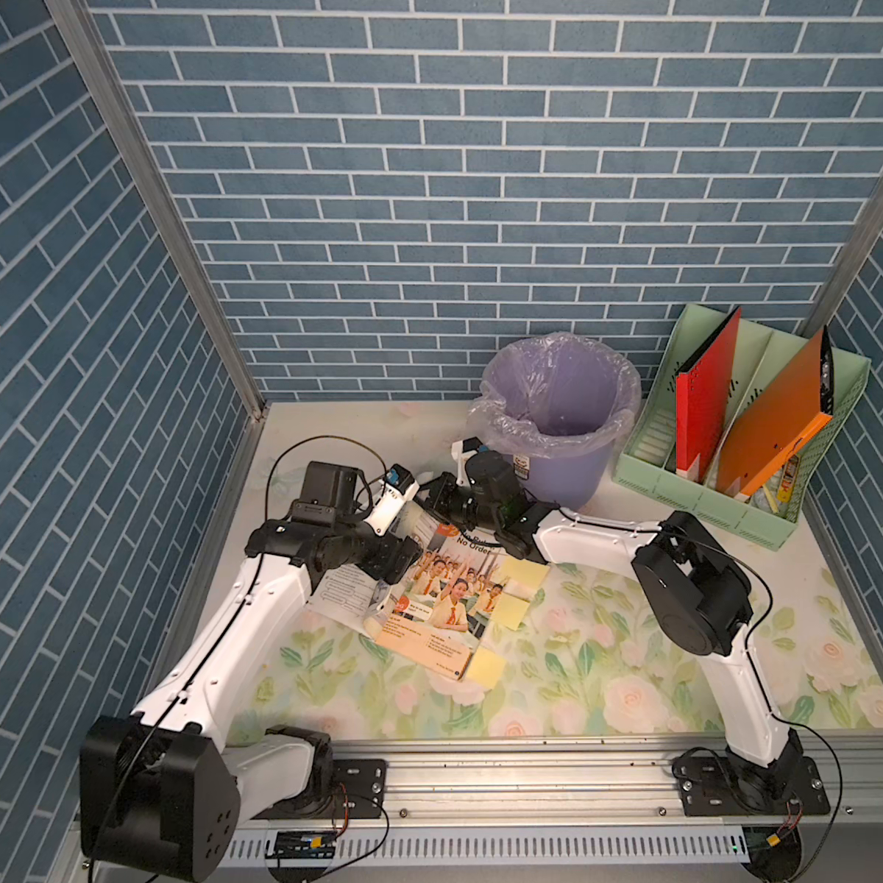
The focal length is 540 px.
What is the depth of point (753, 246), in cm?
97.9
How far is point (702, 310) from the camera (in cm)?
102.9
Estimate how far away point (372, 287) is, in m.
1.036
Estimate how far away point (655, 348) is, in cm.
117.4
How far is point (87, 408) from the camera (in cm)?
74.8
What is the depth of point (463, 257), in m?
0.991
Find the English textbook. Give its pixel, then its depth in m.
(436, 614), 0.901 m
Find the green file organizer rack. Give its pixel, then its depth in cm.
(733, 422), 114.7 cm
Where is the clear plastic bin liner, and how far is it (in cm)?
(546, 395), 102.3 cm
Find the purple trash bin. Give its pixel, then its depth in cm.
(554, 403), 104.1 cm
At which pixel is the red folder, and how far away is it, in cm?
(705, 391), 88.8 cm
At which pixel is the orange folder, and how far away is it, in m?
(786, 413), 0.804 m
